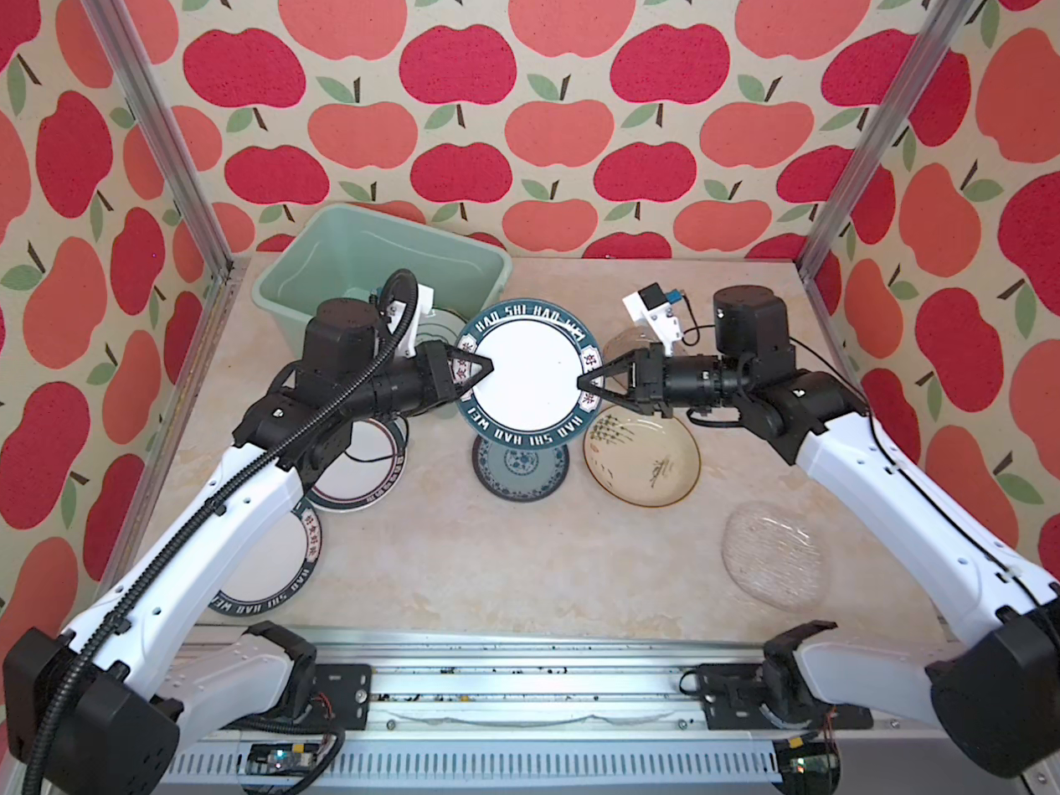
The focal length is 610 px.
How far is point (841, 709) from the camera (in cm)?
74.4
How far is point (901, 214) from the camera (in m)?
1.007
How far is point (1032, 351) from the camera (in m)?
0.756
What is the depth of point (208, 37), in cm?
92.1
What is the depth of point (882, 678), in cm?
54.2
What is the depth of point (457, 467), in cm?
95.1
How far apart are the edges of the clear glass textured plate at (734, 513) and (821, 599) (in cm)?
14.7
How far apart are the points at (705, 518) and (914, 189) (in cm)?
62.5
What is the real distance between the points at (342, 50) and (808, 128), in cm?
78.2
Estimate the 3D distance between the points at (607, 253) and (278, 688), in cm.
94.3
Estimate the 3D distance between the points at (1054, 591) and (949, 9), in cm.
80.9
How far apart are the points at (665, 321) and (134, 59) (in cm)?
86.2
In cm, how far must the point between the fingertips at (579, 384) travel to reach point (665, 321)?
12.1
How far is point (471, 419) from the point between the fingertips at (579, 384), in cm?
13.6
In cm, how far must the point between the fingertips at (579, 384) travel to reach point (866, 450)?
29.4
